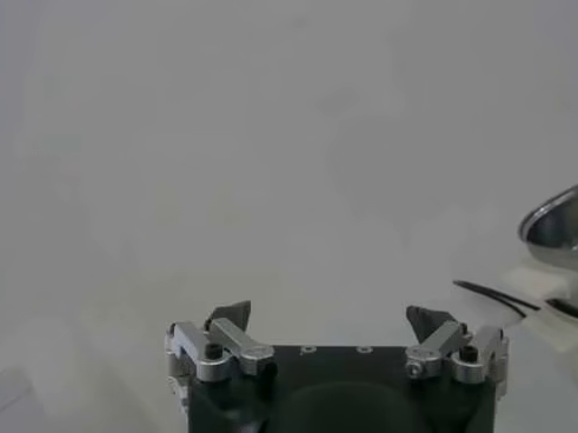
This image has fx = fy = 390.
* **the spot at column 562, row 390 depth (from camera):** 47.0 cm.
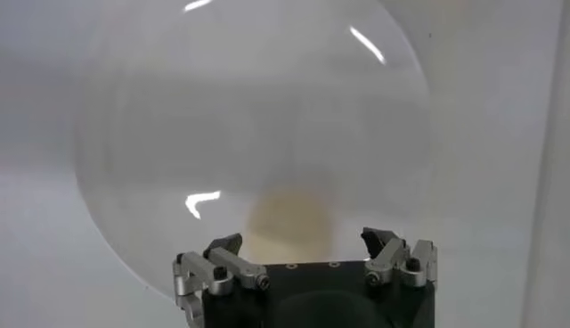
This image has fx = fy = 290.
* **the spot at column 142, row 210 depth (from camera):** 26.1 cm.
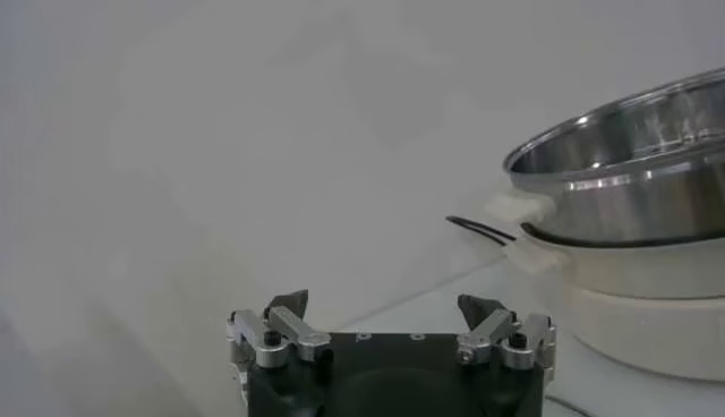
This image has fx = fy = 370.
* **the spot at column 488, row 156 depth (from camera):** 65.0 cm.
